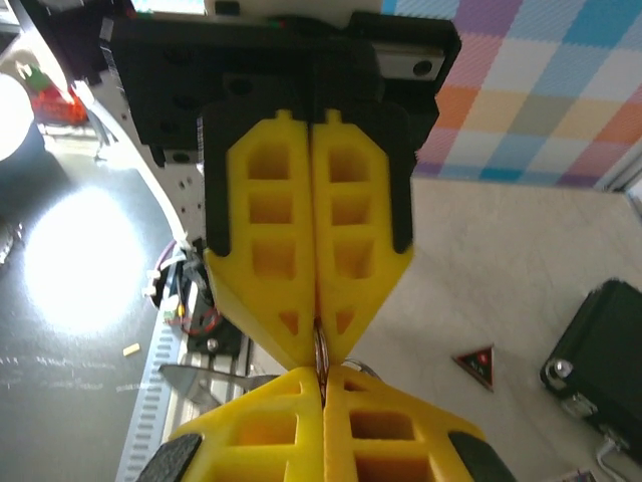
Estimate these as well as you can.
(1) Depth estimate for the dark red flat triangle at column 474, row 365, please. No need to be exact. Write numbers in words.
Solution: Five hundred forty-eight millimetres
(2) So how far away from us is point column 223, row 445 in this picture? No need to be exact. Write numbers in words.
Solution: Sixty-one millimetres
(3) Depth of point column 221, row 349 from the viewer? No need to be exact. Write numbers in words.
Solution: Five hundred twenty-seven millimetres
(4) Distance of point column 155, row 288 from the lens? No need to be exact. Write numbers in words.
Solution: Five hundred seventy-one millimetres
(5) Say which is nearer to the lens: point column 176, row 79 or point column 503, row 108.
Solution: Point column 176, row 79
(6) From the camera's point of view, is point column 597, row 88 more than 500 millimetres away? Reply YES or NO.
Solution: YES
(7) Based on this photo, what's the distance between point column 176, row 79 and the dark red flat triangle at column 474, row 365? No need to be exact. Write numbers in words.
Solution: Five hundred fifty-six millimetres
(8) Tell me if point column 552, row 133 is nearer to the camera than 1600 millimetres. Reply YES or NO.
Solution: YES
